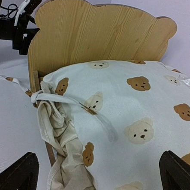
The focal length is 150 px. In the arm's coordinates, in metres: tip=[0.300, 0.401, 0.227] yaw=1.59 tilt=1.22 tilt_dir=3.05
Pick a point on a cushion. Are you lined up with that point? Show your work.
Cushion: at (146, 113)
Spot straight below the gripper: (76, 179)
Gap right in the image ≈ 0.078 m
Gap up in the image ≈ 0.077 m
Image right, in the arm's axes = (cos(yaw), sin(yaw)) = (cos(1.59), sin(1.59)) = (-0.019, 1.000)
Image up, in the arm's axes = (-sin(yaw), cos(yaw)) = (-1.000, -0.019)
Move = gap right × image right + gap up × image up = 0.078 × (-0.019, 1.000) + 0.077 × (-1.000, -0.019) = (-0.078, 0.077) m
New position = tip + move = (0.300, 0.401) + (-0.078, 0.077) = (0.222, 0.478) m
Distance to move = √((-0.078)² + 0.077²) = 0.110 m
Lined up (within 0.02 m)? 0.110 ≥ 0.02, so no
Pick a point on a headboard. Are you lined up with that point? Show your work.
Headboard: at (95, 31)
Spot straight below the gripper: (76, 179)
Gap right in the image ≈ 0.003 m
Gap up in the image ≈ 0.243 m
Image right, in the arm's axes = (cos(yaw), sin(yaw)) = (cos(1.59), sin(1.59)) = (-0.019, 1.000)
Image up, in the arm's axes = (-sin(yaw), cos(yaw)) = (-1.000, -0.019)
Move = gap right × image right + gap up × image up = 0.003 × (-0.019, 1.000) + 0.243 × (-1.000, -0.019) = (-0.243, -0.002) m
New position = tip + move = (0.300, 0.401) + (-0.243, -0.002) = (0.057, 0.399) m
Distance to move = √((-0.243)² + (-0.002)²) = 0.243 m
Lined up (within 0.02 m)? 0.243 ≥ 0.02, so no
